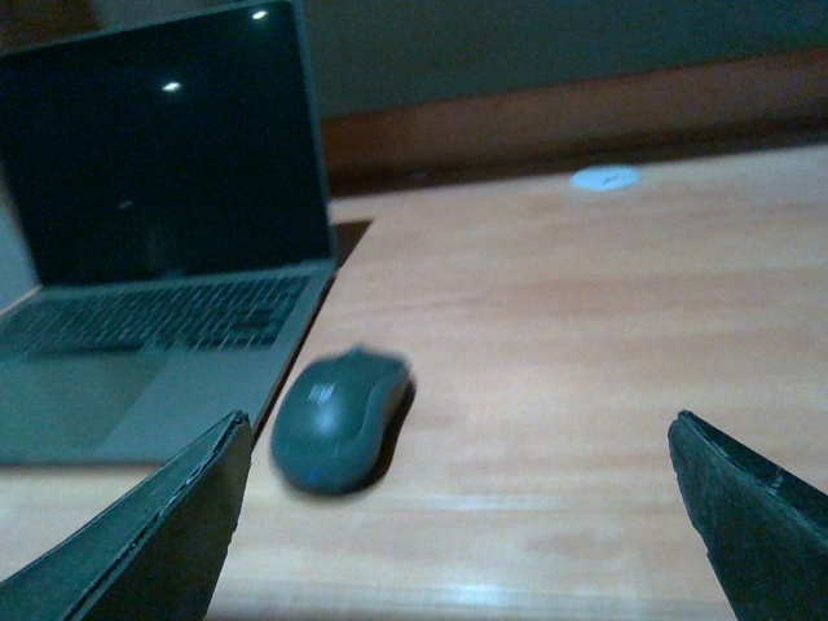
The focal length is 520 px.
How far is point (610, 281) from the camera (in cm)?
36.9
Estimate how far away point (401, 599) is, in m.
0.20
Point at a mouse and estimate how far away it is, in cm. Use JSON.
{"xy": [340, 418], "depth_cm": 24.5}
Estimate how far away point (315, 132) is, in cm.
42.5
